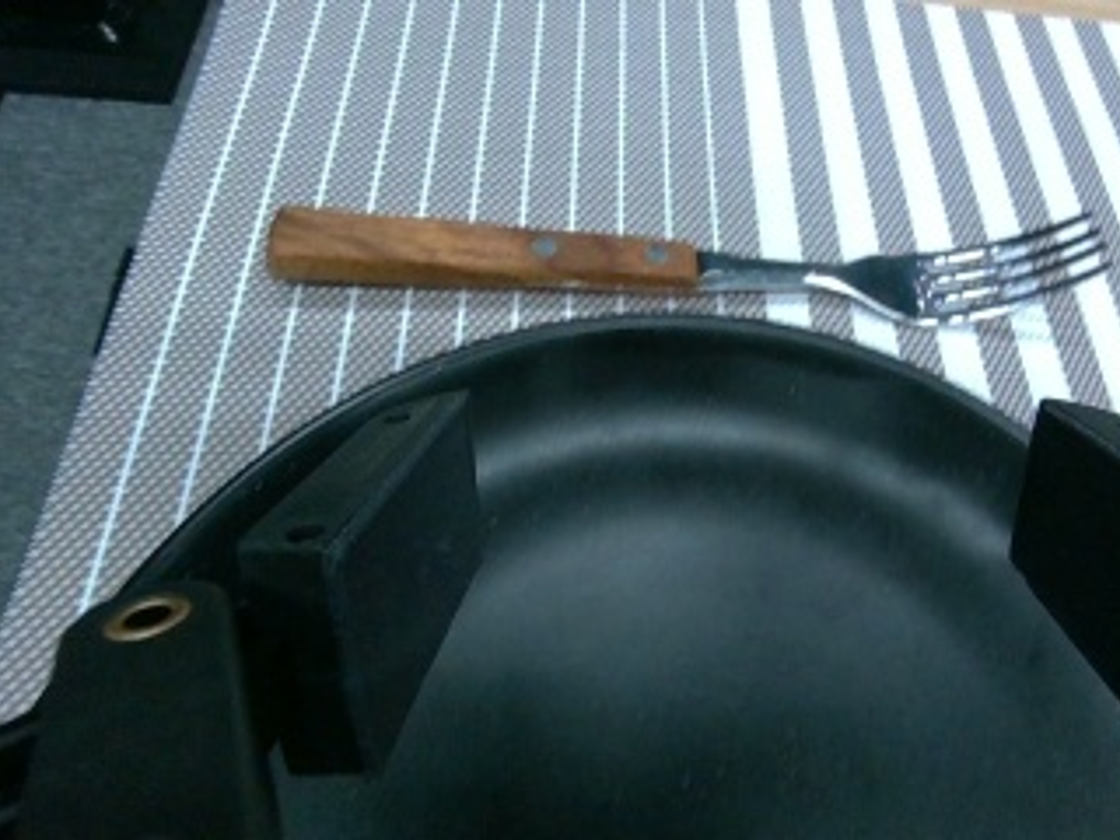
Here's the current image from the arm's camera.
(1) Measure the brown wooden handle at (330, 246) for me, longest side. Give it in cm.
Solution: 9.7 centimeters
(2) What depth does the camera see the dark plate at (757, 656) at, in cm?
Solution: 15.0 centimeters
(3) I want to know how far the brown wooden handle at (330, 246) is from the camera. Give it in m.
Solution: 0.171 meters
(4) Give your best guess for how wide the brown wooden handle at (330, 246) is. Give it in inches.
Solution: 0.6 inches
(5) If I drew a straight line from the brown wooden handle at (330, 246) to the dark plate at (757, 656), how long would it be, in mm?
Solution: 129 millimeters
